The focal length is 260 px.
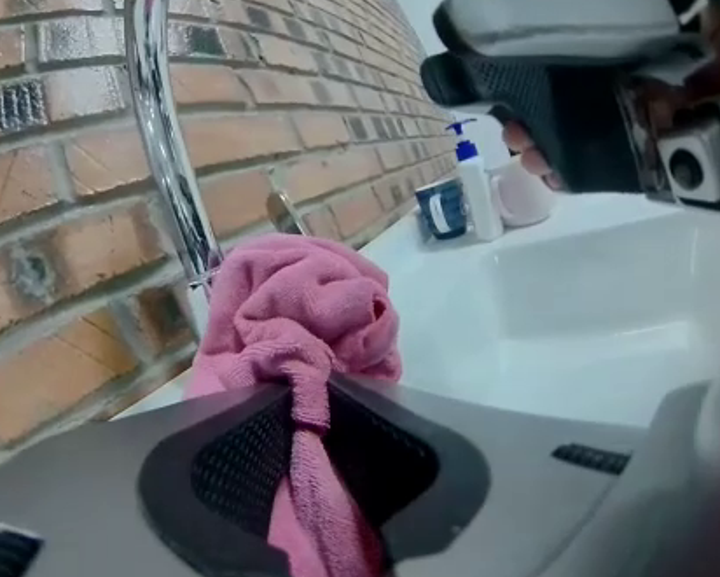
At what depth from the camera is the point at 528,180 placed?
32.6cm

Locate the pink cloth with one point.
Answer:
(299, 303)

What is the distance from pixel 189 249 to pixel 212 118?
0.540ft

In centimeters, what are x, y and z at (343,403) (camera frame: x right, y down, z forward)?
(-0.5, 4.5, 10.1)

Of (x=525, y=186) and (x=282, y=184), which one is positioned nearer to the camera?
(x=282, y=184)

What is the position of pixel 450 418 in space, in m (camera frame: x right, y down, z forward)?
(0.029, 0.041, 0.080)

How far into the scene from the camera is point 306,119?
11.58 inches

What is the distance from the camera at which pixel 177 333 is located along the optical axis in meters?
0.167

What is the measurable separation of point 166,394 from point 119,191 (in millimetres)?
149

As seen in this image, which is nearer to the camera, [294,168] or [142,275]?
[142,275]

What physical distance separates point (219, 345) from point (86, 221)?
13.2 centimetres

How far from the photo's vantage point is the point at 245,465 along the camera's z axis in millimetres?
74

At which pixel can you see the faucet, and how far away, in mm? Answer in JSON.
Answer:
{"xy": [154, 69], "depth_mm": 76}

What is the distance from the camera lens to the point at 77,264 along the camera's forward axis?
0.109 meters

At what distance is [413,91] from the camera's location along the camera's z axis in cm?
68.0

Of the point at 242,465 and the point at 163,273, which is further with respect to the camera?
the point at 163,273

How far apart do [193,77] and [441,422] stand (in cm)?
31.1

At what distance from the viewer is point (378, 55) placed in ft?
1.716

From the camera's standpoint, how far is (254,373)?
0.104 m
